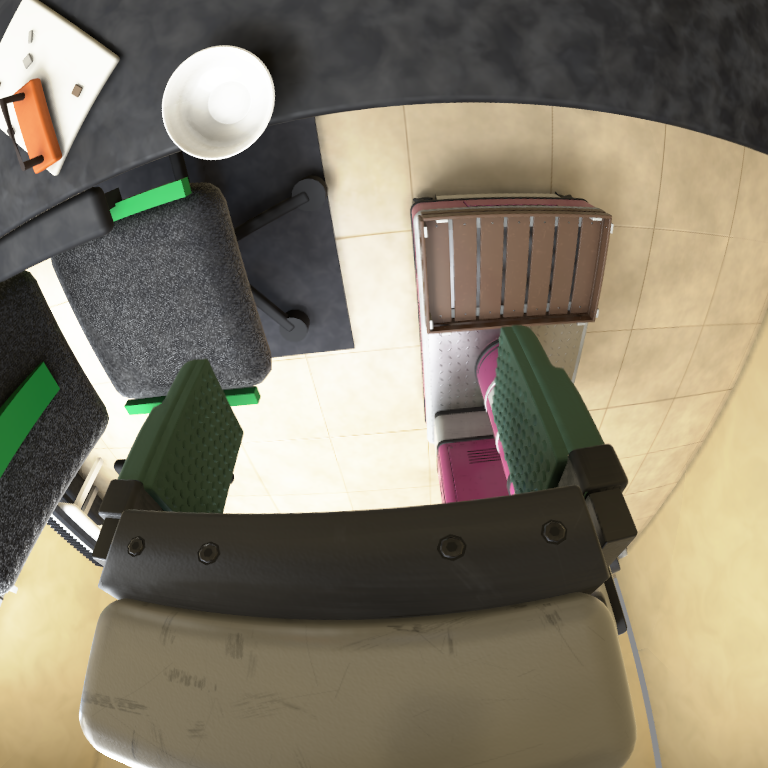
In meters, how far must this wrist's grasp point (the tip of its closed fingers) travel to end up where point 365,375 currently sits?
1.410

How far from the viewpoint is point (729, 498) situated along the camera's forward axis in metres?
1.637

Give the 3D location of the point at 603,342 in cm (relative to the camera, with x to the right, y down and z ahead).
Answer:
(91.6, -17.3, 144.5)

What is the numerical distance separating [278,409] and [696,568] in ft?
9.462

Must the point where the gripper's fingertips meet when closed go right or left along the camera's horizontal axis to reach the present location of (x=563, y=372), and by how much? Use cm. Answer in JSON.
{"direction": "right", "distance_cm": 5.8}

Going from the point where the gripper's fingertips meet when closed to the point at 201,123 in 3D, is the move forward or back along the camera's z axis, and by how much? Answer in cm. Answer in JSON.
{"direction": "forward", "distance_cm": 20.8}

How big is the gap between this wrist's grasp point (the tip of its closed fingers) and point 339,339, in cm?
130.1

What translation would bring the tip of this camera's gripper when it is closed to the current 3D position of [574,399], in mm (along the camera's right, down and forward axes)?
(57, 3, -42)

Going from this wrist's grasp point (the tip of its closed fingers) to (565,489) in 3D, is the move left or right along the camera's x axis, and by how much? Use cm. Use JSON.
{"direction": "right", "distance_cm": 4.3}

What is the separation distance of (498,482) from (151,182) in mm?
1432

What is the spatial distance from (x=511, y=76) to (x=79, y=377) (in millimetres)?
1074

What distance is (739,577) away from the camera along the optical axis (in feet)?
4.694

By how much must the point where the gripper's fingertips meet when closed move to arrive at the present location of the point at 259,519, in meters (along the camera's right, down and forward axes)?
(-0.014, 0.025, -0.065)

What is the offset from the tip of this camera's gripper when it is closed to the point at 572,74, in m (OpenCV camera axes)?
(0.228, -0.359, 0.182)

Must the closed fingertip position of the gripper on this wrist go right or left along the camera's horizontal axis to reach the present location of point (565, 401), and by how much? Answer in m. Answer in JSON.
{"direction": "right", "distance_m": 0.054}

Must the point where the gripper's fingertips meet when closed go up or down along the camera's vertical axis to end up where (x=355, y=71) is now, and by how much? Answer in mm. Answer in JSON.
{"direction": "up", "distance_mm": 337}

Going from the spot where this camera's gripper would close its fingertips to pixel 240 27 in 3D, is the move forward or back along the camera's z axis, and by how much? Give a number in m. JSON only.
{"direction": "forward", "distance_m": 0.148}

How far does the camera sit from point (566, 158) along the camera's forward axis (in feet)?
3.253

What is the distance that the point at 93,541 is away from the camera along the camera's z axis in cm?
173.3

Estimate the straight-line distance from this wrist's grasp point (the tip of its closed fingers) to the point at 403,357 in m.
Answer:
1.362
